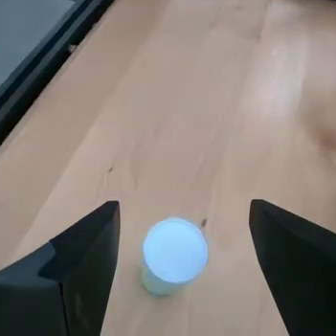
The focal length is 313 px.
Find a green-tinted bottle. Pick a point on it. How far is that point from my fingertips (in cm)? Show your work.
Where the fingertips would meet: at (191, 216), depth ≈ 10.9 cm
Green-tinted bottle: at (174, 254), depth ≈ 12.4 cm
Ahead = object depth − fingertip depth = 12.4 − 10.9 = 1.5 cm
Right of the fingertips ≈ -0.5 cm
Down from the fingertips ≈ 1.8 cm
Straight-line distance = √(ahead² + right² + down²) = √(1.5² + (-0.5)² + 1.8²) = 2.4 cm
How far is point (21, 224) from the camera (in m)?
0.19
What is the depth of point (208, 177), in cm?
21.3
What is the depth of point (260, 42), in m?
0.29
